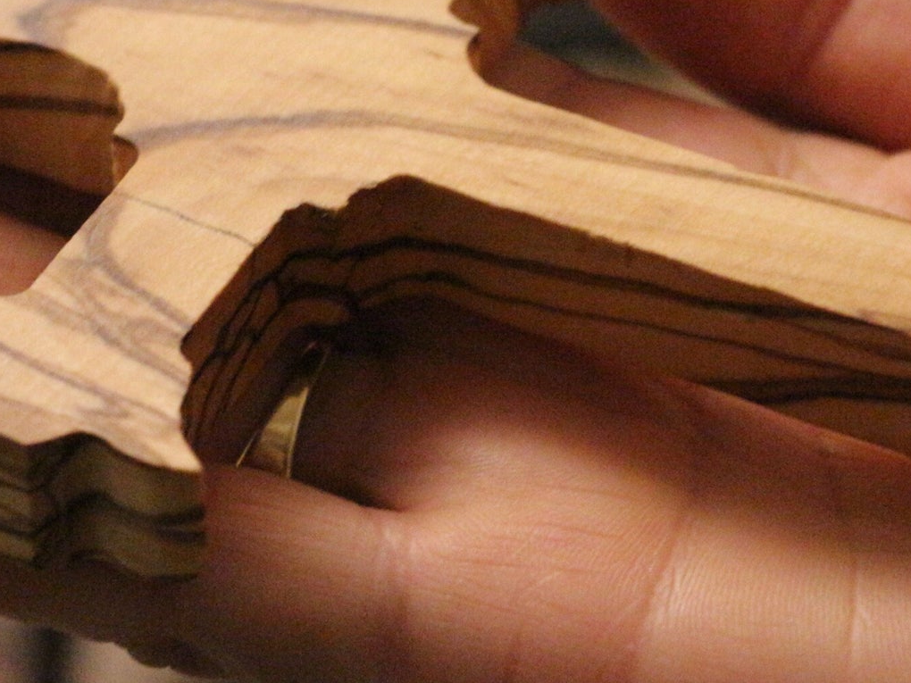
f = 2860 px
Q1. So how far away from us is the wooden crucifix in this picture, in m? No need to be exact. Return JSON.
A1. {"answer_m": 0.22}

